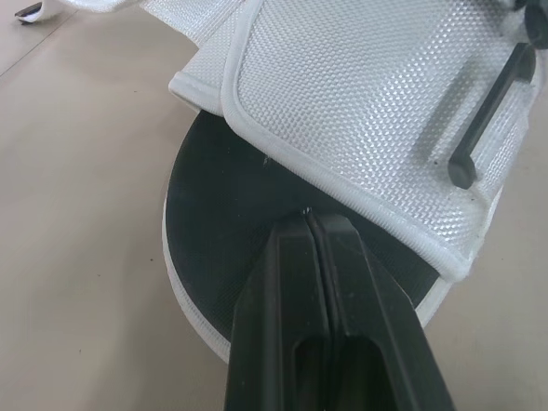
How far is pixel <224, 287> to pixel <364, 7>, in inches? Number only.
3.2
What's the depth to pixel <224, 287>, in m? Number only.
0.092
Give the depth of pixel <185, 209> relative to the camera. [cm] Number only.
10.2
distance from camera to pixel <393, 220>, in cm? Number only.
8.5
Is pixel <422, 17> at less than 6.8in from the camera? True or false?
True.
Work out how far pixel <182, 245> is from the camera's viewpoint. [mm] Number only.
97
